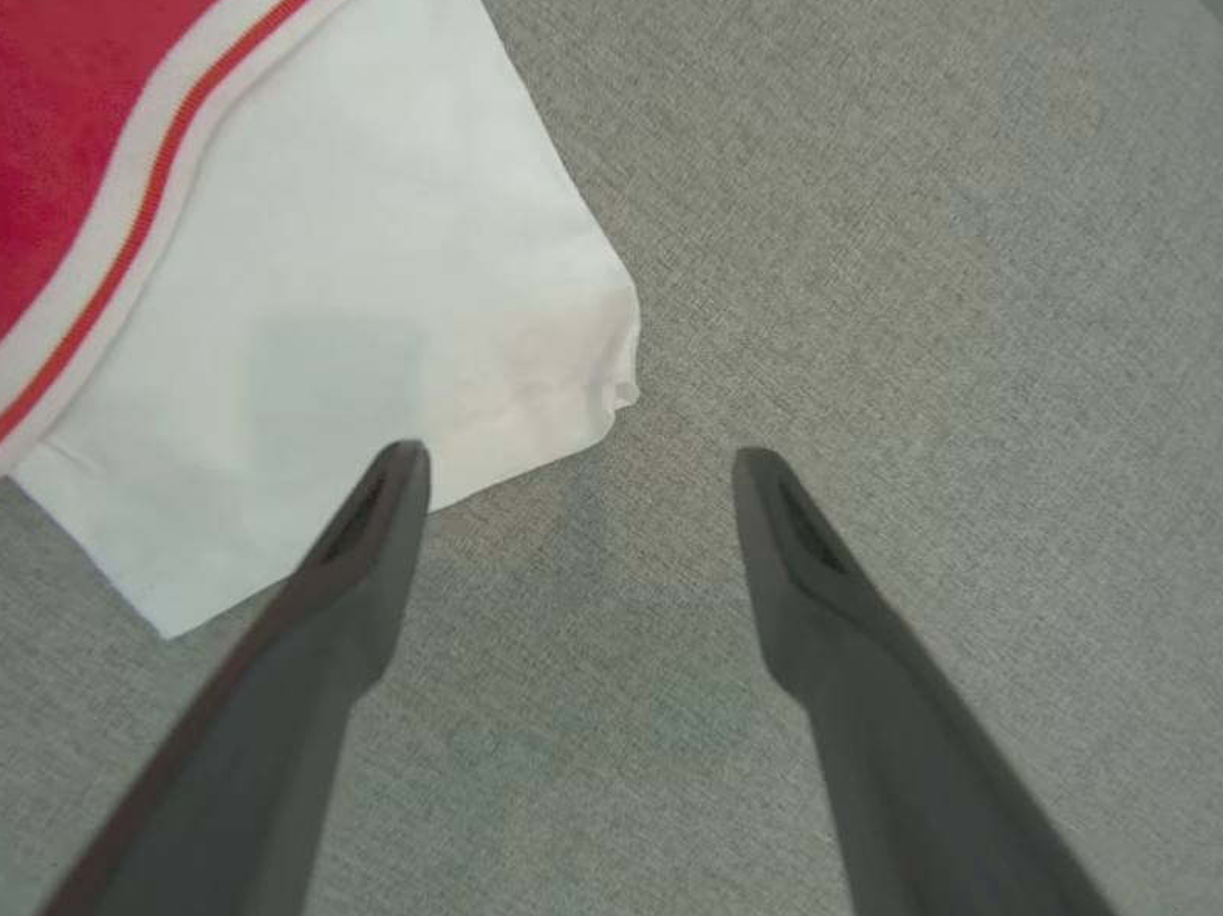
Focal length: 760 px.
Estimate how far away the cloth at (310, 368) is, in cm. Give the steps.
Real size ≈ 13.8 cm
Endpoints: (99, 564), (552, 147)
Size in the image = √((552 - 99)² + (564 - 147)²) = 616 px
Distance = focal length × real size / size in the image = 760 × 13.8 / 616 = 17.0 cm
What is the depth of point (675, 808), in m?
0.19
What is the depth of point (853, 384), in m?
0.20
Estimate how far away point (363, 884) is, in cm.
18.1
